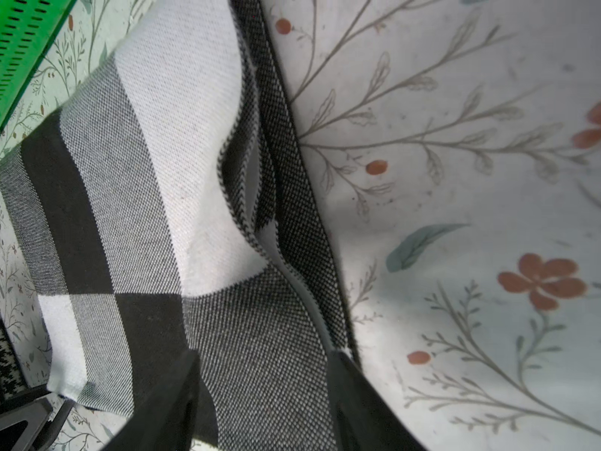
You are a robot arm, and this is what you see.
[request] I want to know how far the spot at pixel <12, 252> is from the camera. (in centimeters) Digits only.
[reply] 30.1
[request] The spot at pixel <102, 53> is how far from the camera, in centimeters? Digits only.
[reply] 16.9
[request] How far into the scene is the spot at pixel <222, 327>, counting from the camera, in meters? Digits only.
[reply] 0.131
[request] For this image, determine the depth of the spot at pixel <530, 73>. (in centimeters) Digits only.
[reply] 9.4
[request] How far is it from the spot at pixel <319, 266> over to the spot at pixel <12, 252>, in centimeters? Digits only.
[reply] 44.5
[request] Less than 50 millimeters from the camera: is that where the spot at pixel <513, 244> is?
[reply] no
